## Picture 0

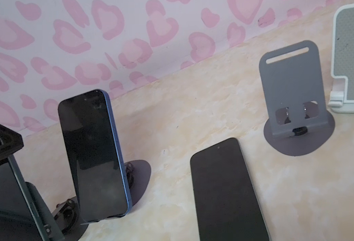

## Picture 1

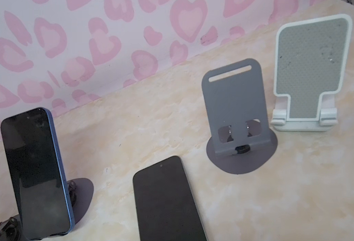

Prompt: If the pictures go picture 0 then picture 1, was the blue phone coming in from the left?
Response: No.

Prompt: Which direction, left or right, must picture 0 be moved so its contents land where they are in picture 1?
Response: Left.

